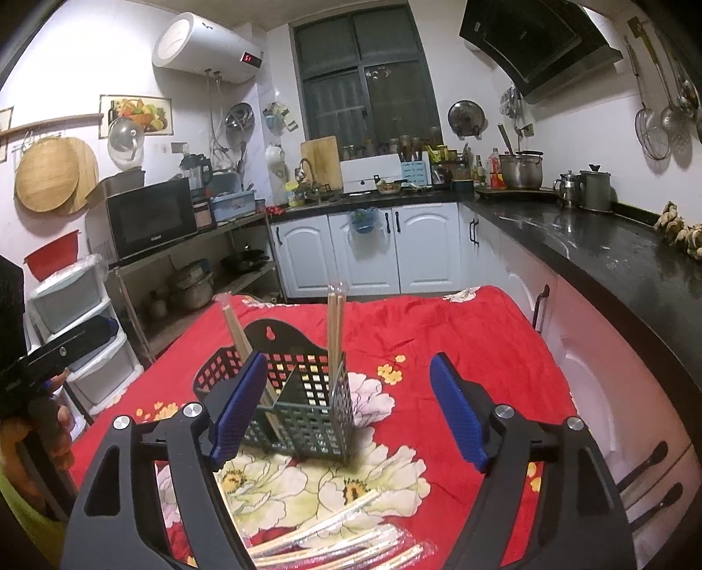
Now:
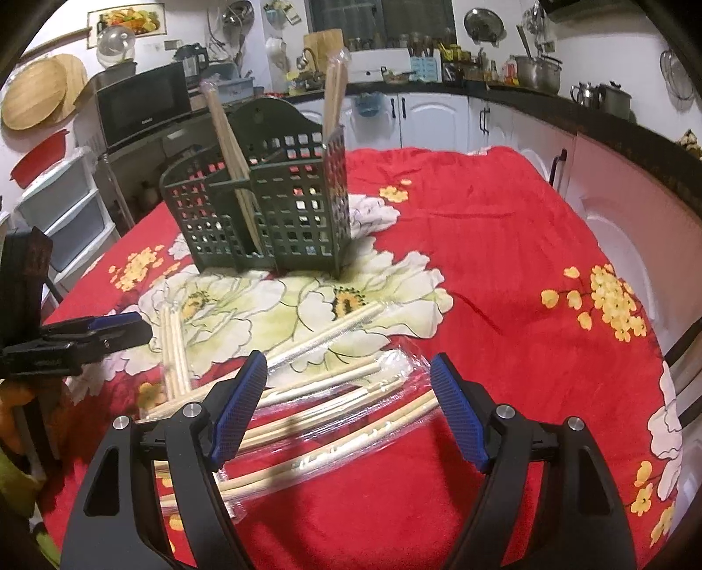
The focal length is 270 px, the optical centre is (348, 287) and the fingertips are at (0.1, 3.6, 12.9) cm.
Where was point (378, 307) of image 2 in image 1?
[376, 494]
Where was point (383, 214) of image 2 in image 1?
[381, 406]
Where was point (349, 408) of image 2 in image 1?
[358, 560]
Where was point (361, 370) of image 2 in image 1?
[365, 537]
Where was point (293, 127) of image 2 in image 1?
[302, 347]
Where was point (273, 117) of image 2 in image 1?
[283, 337]
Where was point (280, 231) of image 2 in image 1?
[300, 438]
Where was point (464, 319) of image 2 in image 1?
[438, 501]
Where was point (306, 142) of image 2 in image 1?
[314, 360]
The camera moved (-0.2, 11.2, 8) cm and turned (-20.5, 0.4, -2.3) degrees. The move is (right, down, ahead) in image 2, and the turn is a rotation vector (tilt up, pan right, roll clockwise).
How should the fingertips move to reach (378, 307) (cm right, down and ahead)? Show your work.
Same point in image 1: (376, 494)
Lens distortion: too large to triangulate
Depth by eye ≈ 20.2 cm
Right of the camera = (x - centre x) * depth / focal length = (378 - 348) * 20.2 / 270 = 2.2 cm
Down from the camera = (y - centre y) * depth / focal length = (307 - 287) * 20.2 / 270 = 1.5 cm
Offset = (right, down, depth) - fingertips = (2.2, 1.5, 20.2) - (0.1, 3.6, 12.9) = (2.1, -2.1, 7.3) cm
Would the fingertips close on that exact spot? no
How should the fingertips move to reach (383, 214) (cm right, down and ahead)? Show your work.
Same point in image 1: (381, 406)
Lens distortion: too large to triangulate
Depth by eye ≈ 29.8 cm
Right of the camera ≈ 4.0 cm
Down from the camera ≈ -8.4 cm
Offset = (right, down, depth) - fingertips = (4.0, -8.4, 29.8) - (0.1, 3.6, 12.9) = (3.9, -12.0, 16.9) cm
Would the fingertips close on that exact spot? no
